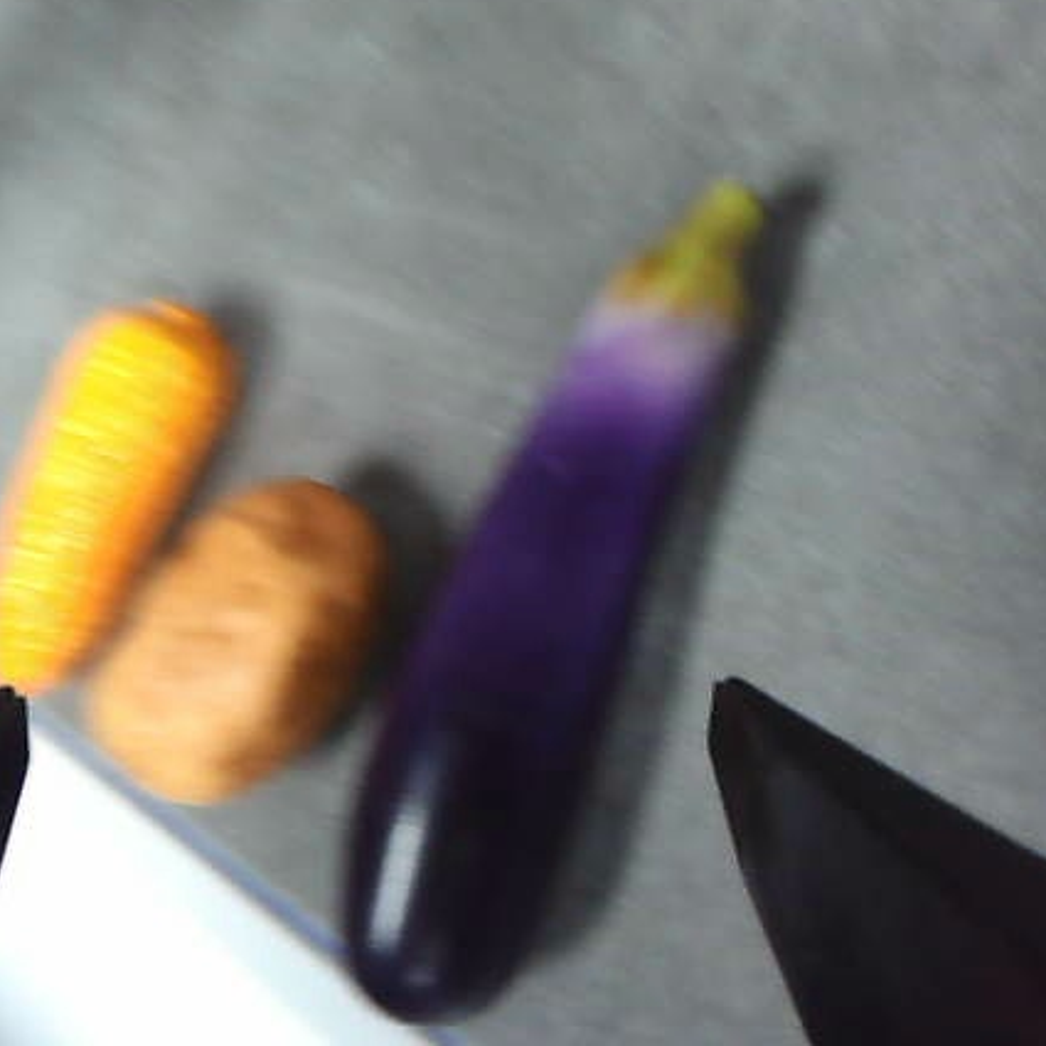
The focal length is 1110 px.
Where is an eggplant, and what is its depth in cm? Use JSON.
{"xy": [488, 737], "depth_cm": 23.2}
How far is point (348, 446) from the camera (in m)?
0.33
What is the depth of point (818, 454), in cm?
25.3
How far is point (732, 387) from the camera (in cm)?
26.7
